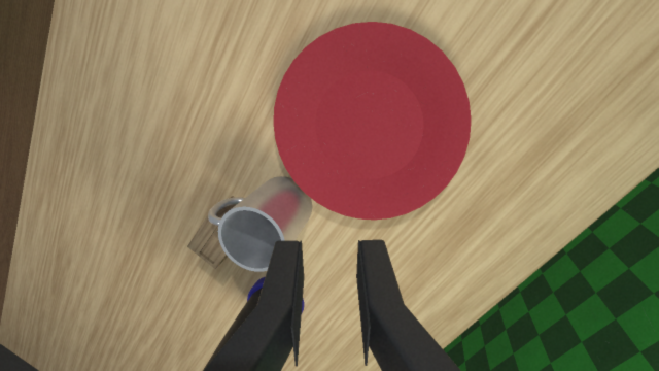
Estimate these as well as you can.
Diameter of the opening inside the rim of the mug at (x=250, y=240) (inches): 2.9 inches
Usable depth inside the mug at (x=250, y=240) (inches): 4.1 inches
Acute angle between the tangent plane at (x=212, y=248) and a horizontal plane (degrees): 0°
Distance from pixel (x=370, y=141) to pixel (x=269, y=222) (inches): 7.4 inches
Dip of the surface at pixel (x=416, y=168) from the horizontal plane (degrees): 20°
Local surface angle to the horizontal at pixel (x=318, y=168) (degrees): 21°
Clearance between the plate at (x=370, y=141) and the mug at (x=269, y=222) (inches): 0.2 inches
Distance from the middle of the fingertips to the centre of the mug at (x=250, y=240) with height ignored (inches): 7.2 inches
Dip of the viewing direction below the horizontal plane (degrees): 65°
